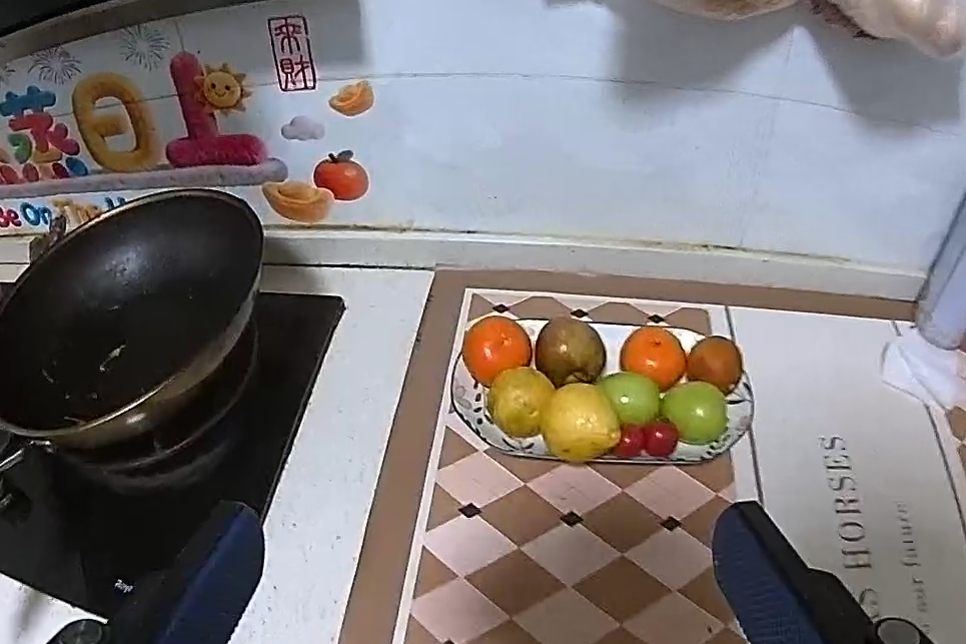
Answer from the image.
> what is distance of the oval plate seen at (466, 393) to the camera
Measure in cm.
About 55.4 centimeters.
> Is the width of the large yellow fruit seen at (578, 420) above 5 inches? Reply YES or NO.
NO
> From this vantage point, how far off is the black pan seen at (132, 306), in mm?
Its depth is about 578 millimeters.
